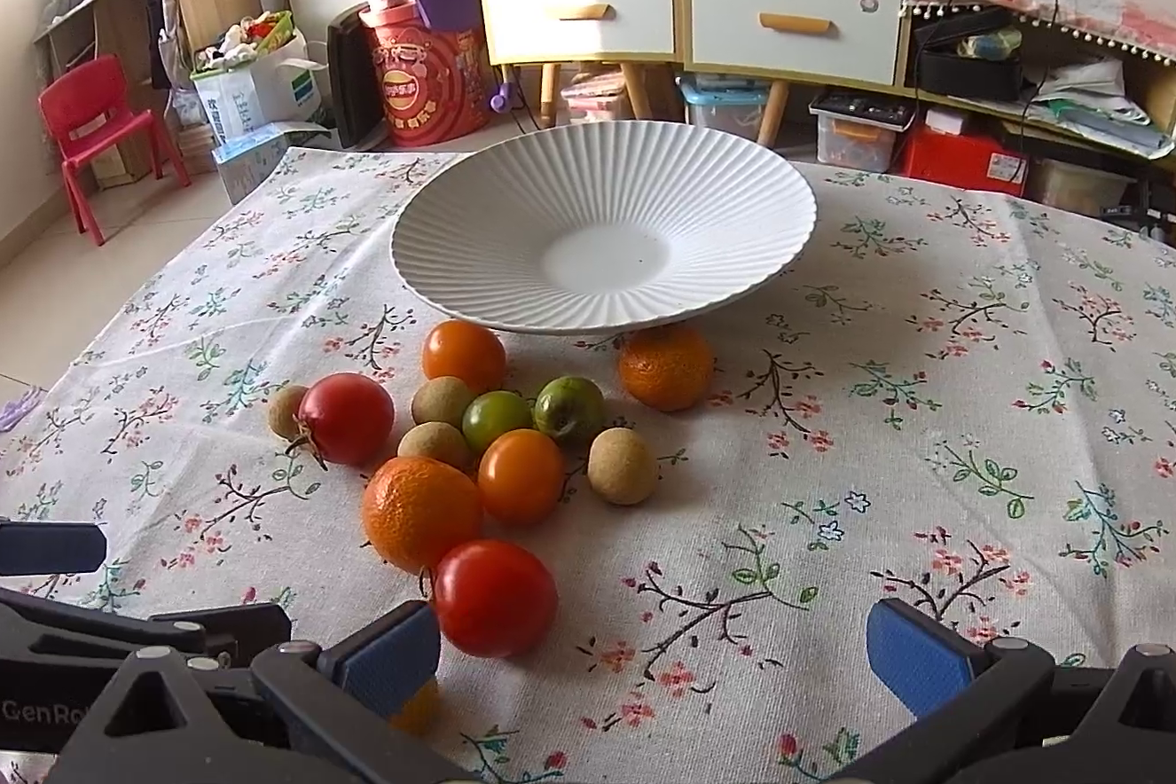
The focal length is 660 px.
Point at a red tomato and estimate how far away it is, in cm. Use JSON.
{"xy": [492, 595], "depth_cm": 18.5}
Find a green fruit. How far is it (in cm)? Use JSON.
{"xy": [571, 403], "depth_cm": 23.7}
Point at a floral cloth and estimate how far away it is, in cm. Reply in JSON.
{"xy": [995, 411], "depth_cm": 25.3}
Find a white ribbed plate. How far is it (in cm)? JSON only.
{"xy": [591, 227], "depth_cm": 35.2}
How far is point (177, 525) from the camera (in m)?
0.238
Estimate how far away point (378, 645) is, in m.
0.101
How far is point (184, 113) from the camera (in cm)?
128.5
